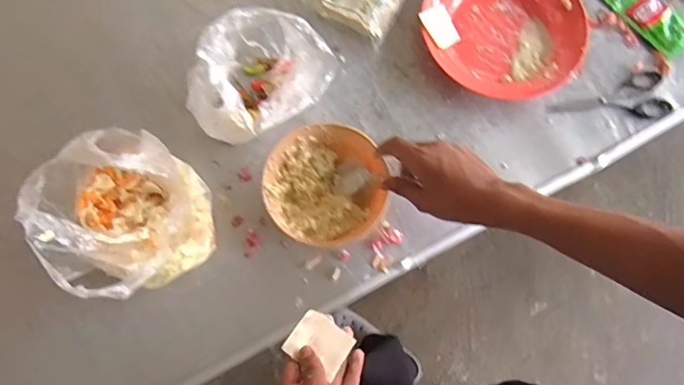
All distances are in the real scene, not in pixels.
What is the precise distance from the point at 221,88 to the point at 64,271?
233 mm

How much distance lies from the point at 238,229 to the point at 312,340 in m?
0.20

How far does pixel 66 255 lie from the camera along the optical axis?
493mm

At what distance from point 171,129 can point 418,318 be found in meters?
0.88

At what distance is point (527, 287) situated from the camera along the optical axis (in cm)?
132.7

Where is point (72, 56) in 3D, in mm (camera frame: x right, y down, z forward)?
(-356, -180, 666)

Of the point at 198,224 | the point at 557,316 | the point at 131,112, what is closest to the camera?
the point at 198,224

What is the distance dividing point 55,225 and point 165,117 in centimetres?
20.6

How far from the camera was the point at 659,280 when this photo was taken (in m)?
0.41

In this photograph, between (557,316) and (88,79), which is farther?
(557,316)

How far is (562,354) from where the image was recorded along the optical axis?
128.3 centimetres

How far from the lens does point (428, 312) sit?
51.35 inches

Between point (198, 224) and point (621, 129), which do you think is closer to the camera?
point (198, 224)

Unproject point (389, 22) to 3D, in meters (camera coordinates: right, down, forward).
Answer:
(0.063, -0.223, 0.662)

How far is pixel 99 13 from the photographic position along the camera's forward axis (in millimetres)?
685

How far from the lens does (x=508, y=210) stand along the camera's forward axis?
1.564ft

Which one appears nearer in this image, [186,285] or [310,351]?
[310,351]

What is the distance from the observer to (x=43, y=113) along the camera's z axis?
2.112ft

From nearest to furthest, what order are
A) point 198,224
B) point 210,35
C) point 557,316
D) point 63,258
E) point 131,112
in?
1. point 210,35
2. point 63,258
3. point 198,224
4. point 131,112
5. point 557,316

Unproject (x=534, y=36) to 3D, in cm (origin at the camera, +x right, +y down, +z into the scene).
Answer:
(26.0, -21.1, 68.5)

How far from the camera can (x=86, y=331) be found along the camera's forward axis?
1.904ft

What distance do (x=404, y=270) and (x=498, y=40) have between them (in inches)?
13.37

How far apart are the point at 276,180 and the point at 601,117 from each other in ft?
1.40
